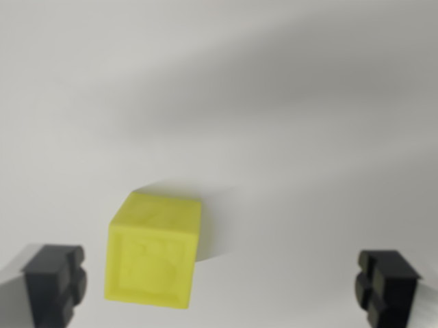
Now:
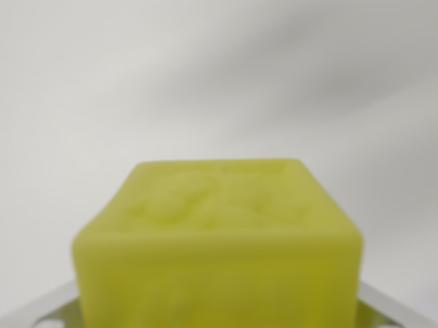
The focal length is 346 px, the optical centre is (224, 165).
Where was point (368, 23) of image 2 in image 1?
[327, 148]
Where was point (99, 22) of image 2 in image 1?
[34, 101]
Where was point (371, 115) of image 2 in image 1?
[320, 237]
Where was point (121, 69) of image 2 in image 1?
[54, 152]
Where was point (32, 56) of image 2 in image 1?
out of view
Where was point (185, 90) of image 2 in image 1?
[123, 183]
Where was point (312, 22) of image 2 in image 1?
[269, 137]
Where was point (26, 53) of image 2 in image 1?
out of view
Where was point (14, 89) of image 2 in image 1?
out of view
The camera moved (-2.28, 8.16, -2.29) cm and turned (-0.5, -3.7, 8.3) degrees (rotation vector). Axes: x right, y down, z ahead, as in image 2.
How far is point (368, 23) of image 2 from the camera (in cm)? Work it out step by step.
Same point in image 1: (327, 148)
Lens distortion: small
Corrected for the turn = (327, 148) rotated by (0.5, 3.7, -8.3) degrees = (348, 128)
Parallax in y = 128 - 23 = 105 px
Pixels from centre = 128 - 165 = -37 px
Depth = (focal length * move down - pixels from centre * move ahead) / parallax = (346 * 8.16 - (-37) * (-2.29)) / 105 = (2823.36 - 84.73) / 105 = 2738.63 / 105 = 26.1 cm
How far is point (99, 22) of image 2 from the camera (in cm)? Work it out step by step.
Same point in image 1: (34, 101)
Lens distortion: small
Corrected for the turn = (34, 101) rotated by (0.5, 3.7, -8.3) degrees = (55, 126)
Parallax in y = 126 - 22 = 104 px
Pixels from centre = 126 - 165 = -39 px
Depth = (focal length * move down - pixels from centre * move ahead) / parallax = (346 * 8.16 - (-39) * (-2.29)) / 104 = (2823.36 - 89.31) / 104 = 2734.05 / 104 = 26.3 cm
